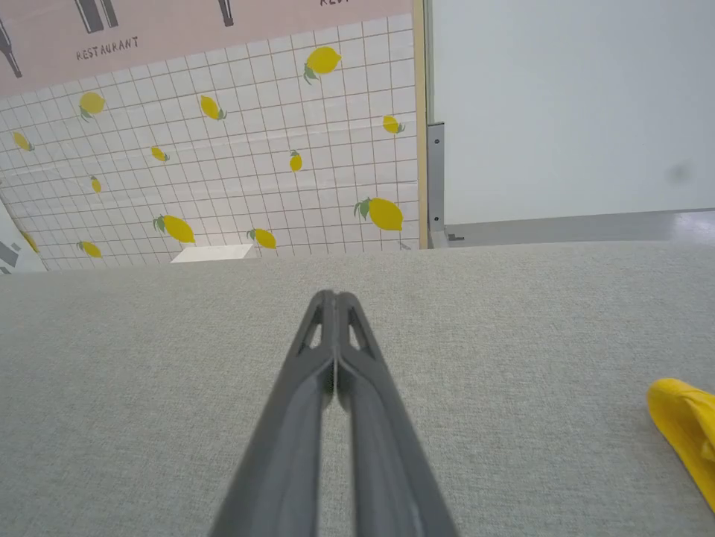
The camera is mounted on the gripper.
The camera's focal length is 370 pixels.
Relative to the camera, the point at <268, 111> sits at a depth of eighty-four centimetres.
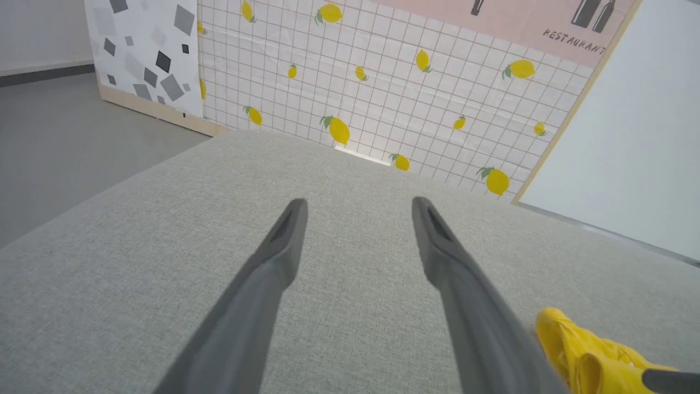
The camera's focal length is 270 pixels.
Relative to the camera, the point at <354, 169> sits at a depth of forty-three centimetres.
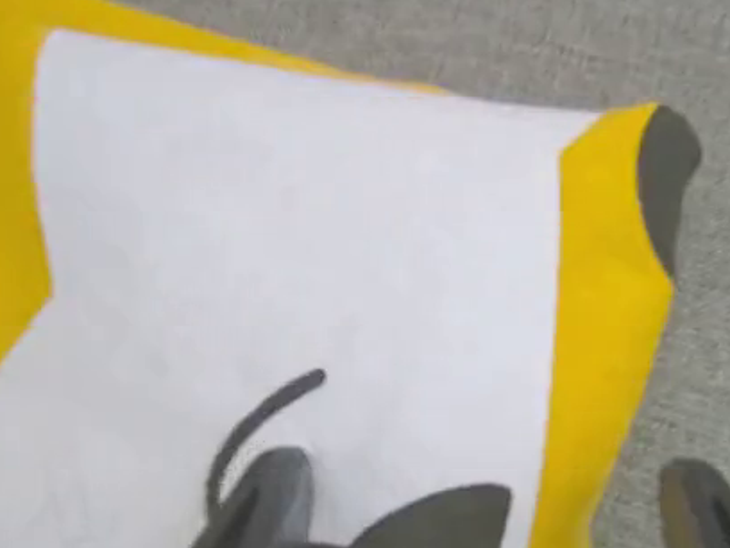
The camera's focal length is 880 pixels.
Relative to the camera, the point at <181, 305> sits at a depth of twelve centimetres.
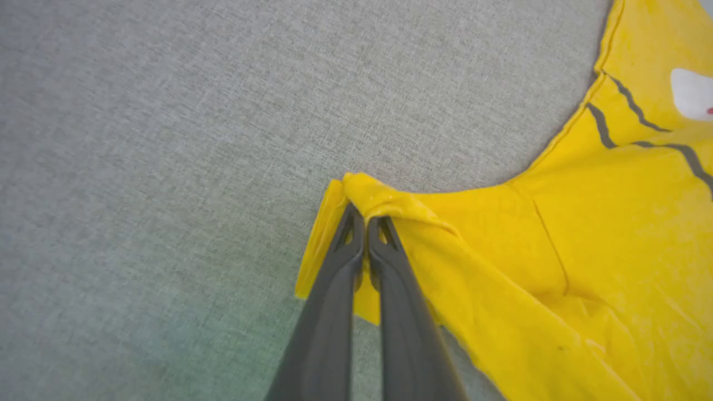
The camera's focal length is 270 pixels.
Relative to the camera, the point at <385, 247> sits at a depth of eight centimetres.
